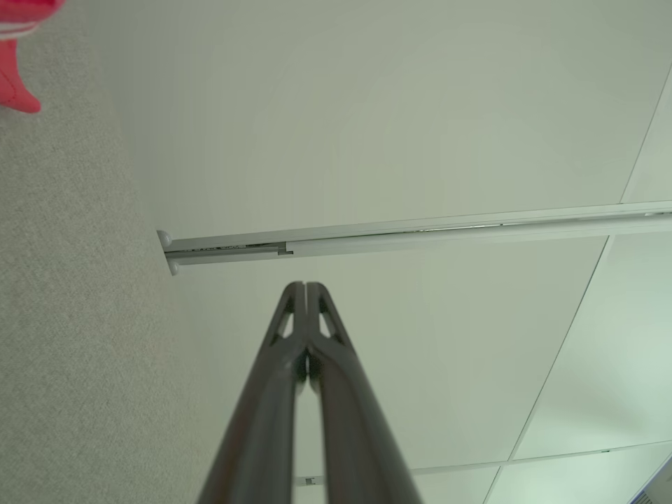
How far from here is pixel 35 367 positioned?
17.1 centimetres

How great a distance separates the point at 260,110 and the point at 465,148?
41.4 cm

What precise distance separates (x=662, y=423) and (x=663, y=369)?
38.8cm

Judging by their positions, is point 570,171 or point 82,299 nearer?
point 82,299

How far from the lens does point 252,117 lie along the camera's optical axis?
63.4 centimetres

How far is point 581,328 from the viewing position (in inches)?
39.85

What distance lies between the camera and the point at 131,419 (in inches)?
10.20

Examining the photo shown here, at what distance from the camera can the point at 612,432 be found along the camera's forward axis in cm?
132.2

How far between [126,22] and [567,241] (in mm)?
1026

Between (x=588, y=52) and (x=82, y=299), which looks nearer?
(x=82, y=299)

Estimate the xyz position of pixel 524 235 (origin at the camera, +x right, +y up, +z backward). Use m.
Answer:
(0.432, 0.037, -0.811)

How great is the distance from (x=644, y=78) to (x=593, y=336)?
700mm

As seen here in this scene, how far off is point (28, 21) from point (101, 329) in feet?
0.678

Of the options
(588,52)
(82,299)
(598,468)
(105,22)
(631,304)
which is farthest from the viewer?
(598,468)

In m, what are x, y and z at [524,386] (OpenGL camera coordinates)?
(0.615, -0.438, -1.126)

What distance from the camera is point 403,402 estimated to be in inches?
43.08

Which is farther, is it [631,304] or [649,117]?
[631,304]

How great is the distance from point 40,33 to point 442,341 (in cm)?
99.9

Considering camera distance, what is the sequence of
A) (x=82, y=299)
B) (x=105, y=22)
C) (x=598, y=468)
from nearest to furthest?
(x=82, y=299) → (x=105, y=22) → (x=598, y=468)

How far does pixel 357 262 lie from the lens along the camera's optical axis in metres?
0.817

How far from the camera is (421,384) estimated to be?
1063 mm

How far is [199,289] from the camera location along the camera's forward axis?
0.793 m

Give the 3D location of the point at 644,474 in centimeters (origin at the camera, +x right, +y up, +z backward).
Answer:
(142.5, -102.7, -153.7)
